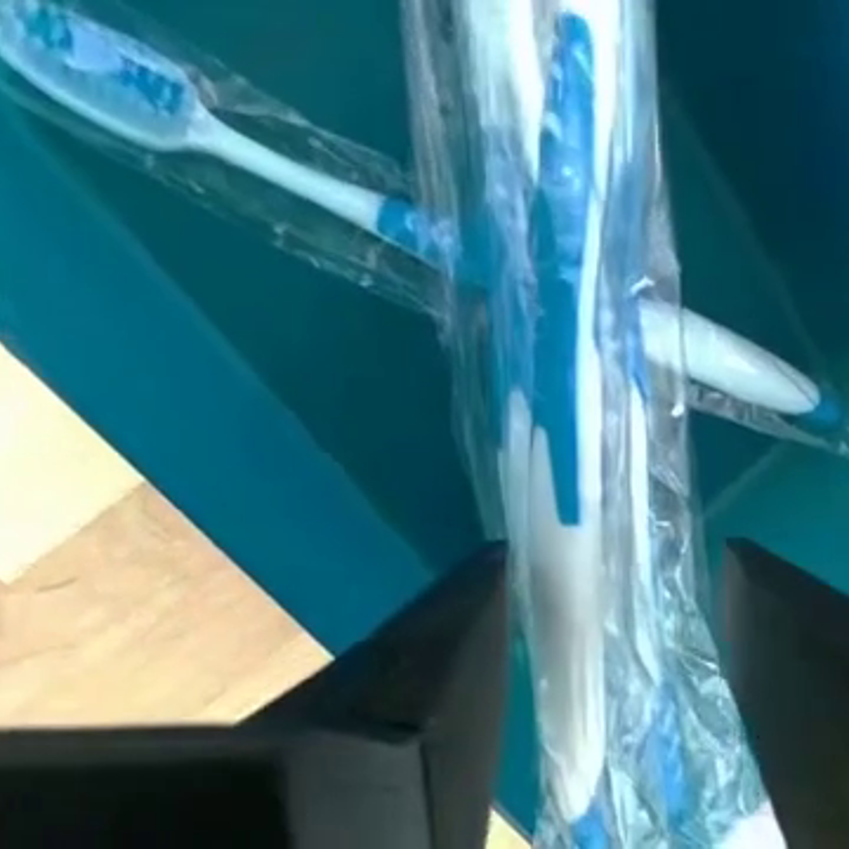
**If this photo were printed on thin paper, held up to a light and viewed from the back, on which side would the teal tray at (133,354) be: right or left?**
Right

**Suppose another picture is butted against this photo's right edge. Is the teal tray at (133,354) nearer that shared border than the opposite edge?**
No

